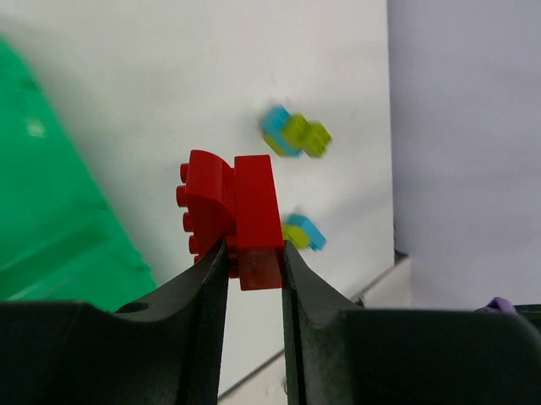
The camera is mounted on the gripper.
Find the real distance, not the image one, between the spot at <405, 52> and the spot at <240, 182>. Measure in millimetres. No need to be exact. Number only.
591

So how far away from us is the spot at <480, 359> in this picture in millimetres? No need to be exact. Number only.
31

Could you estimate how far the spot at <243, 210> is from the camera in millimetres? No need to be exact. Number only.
145

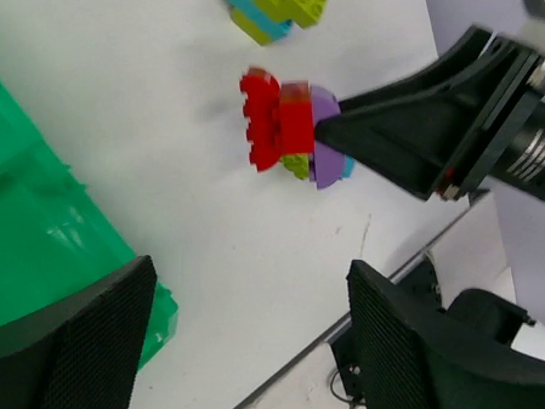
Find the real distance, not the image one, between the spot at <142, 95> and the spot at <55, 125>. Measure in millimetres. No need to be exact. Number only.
72

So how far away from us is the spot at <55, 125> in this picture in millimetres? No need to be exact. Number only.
335

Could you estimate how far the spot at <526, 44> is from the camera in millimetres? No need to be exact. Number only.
279

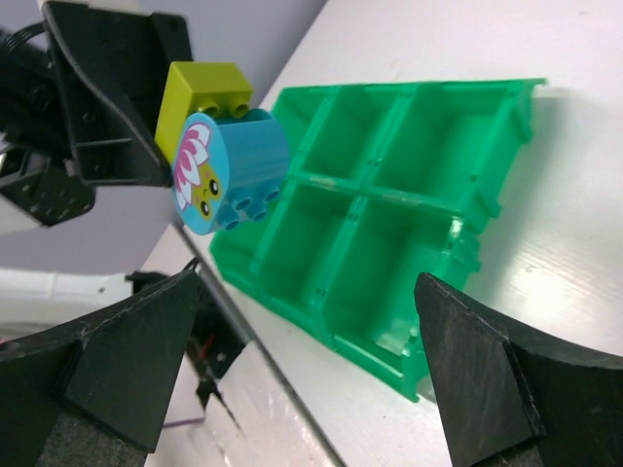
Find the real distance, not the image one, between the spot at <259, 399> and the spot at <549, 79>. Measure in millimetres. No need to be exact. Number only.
526

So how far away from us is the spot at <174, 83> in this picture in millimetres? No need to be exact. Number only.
162

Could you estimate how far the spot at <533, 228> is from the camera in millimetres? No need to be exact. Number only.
372

